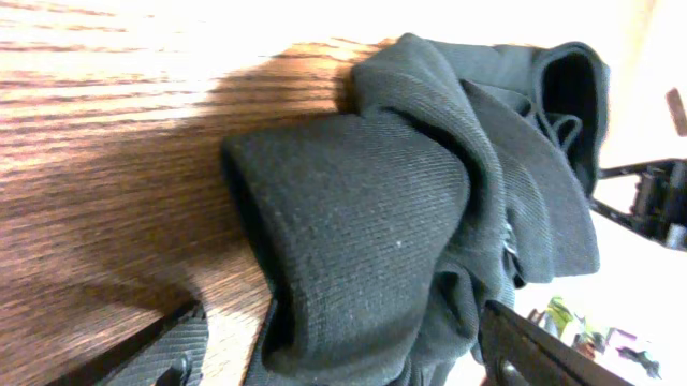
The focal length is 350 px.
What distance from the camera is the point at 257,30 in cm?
8.8

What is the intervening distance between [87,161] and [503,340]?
9.8 centimetres

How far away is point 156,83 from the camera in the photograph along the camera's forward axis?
0.243 feet

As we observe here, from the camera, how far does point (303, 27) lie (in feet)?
0.320

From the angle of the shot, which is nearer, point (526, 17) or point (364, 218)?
point (364, 218)

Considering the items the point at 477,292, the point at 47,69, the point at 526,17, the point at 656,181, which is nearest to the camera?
the point at 47,69

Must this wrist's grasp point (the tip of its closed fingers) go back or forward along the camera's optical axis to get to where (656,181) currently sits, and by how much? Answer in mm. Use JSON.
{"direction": "forward", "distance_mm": 174}

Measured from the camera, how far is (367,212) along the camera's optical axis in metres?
0.079

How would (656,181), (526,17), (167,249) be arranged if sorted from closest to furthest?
(167,249) < (526,17) < (656,181)

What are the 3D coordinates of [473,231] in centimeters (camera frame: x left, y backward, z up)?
(-4.3, -11.4, -1.2)

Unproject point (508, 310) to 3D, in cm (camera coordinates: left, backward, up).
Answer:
(-4.0, -8.4, -2.8)

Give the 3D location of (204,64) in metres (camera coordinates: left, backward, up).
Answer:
(0.032, -0.081, 0.030)

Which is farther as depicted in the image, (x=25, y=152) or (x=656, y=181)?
(x=656, y=181)

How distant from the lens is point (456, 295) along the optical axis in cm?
13.0

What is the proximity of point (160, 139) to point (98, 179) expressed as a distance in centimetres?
1.5

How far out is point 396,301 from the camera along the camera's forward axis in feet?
0.274

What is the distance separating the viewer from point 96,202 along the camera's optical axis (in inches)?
2.86

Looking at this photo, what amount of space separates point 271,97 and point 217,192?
0.030m

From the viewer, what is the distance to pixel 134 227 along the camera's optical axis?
80 millimetres

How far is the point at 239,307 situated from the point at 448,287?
75 millimetres

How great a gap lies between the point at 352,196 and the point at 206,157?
0.127ft

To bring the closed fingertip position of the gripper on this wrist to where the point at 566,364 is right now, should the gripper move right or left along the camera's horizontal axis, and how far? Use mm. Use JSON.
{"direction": "right", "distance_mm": 40}

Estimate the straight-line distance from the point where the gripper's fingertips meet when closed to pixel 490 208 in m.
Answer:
0.057

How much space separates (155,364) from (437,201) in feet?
0.244

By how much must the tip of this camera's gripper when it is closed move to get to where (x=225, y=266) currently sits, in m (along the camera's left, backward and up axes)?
(0.033, -0.005, 0.013)

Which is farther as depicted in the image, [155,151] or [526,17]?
[526,17]

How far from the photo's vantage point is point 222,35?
8.2 cm
